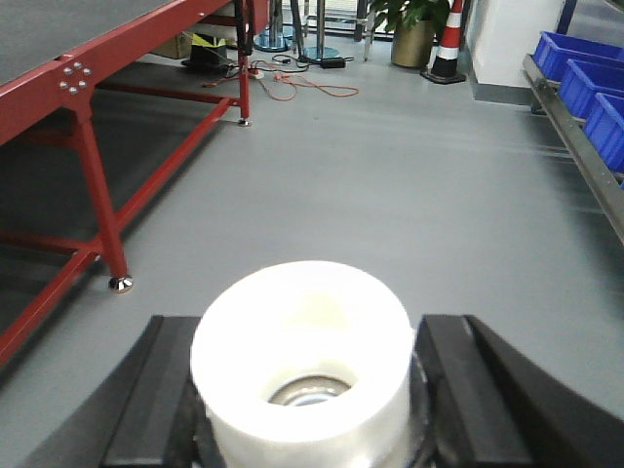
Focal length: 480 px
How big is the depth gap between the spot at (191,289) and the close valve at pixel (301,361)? About 5.0 feet
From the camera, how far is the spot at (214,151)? About 7.9 feet
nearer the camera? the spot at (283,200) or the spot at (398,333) The spot at (398,333)
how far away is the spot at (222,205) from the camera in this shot About 6.7 feet
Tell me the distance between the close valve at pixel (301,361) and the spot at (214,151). About 7.8 feet
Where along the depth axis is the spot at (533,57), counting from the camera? About 8.7 feet
